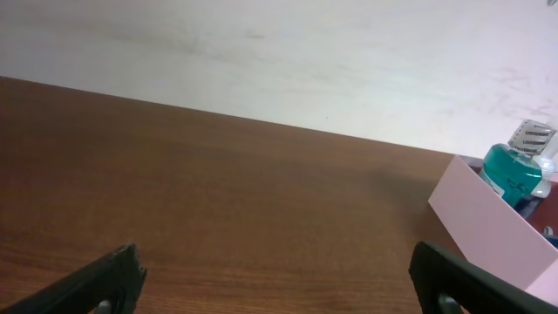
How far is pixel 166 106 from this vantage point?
0.598 m

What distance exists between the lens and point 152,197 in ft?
1.168

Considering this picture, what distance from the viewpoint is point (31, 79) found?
1.916 feet

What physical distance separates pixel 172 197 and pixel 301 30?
1.274ft

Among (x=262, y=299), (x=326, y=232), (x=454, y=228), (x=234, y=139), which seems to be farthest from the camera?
(x=234, y=139)

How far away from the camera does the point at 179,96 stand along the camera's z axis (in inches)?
23.72

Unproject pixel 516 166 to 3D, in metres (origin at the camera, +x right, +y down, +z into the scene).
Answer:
(0.279, 0.010, 0.330)

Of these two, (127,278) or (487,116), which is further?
(487,116)

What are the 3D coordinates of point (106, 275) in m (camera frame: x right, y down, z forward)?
(-0.047, 0.032, 0.076)

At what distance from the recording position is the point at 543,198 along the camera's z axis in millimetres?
346

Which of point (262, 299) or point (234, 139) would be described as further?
point (234, 139)

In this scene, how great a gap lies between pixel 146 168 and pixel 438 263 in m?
0.400

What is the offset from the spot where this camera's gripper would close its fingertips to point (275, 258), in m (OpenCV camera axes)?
(-0.004, 0.077, 0.214)

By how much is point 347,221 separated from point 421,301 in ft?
0.983

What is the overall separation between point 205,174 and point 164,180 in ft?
0.189

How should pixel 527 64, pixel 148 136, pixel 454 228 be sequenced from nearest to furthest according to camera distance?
1. pixel 454 228
2. pixel 148 136
3. pixel 527 64

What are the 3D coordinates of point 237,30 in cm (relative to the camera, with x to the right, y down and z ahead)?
(-8.1, -24.3, 54.0)

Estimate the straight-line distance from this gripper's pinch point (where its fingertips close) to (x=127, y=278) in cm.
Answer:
4.7

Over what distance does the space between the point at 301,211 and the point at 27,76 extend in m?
0.632

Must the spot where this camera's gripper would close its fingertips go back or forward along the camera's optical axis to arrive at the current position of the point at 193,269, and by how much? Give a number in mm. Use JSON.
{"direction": "forward", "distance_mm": 184}

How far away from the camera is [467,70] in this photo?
577 millimetres

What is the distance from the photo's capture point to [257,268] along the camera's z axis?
0.295m

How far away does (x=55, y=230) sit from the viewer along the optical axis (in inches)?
11.36

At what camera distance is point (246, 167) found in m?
0.453

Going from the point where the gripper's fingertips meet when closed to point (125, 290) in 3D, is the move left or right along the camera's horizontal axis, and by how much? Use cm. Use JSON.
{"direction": "left", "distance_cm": 4.6}

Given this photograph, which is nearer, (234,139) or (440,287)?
(440,287)

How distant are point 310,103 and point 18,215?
0.499m
